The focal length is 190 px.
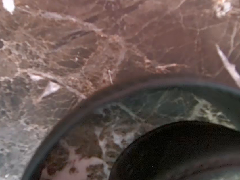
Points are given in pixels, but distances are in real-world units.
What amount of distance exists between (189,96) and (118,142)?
1.66 inches

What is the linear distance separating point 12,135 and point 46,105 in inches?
0.85

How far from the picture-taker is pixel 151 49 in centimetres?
10.1

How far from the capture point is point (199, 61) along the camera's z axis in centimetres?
10.4

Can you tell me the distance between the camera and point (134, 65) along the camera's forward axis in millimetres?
99

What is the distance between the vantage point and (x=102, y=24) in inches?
3.86

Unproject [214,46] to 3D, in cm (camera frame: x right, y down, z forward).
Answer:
(4.8, -2.1, 10.5)

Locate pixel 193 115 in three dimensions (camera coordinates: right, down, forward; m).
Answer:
(0.037, 0.013, 0.100)

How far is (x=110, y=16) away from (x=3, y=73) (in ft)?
0.19

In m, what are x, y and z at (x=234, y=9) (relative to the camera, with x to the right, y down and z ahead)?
(0.059, -0.039, 0.106)

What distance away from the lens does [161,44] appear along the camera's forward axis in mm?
102

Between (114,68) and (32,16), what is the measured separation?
46 mm

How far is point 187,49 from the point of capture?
0.10 meters

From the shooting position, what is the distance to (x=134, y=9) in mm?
100

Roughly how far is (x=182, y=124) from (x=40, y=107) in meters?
0.07

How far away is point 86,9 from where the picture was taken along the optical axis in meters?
0.10

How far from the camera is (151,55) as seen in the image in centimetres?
10.1

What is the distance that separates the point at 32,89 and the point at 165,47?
0.229ft
